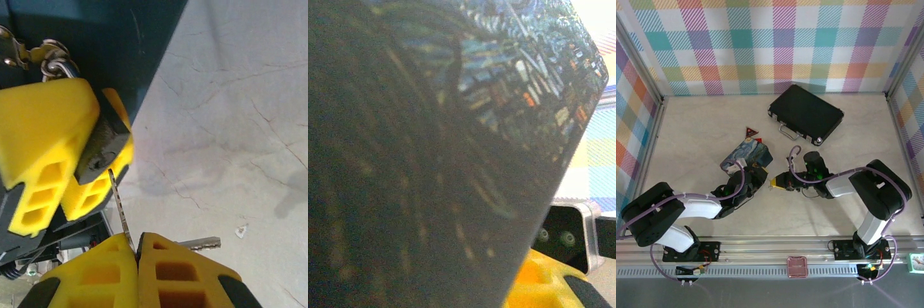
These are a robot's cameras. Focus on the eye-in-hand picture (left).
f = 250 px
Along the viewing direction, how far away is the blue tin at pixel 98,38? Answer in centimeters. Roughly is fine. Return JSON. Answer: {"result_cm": 9}
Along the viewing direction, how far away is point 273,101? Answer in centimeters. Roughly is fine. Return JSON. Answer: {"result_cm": 12}
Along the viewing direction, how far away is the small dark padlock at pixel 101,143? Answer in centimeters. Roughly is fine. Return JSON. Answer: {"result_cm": 9}
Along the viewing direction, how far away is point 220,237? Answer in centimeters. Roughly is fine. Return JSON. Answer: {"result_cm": 16}
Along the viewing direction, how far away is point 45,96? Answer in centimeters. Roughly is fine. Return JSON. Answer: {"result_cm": 8}
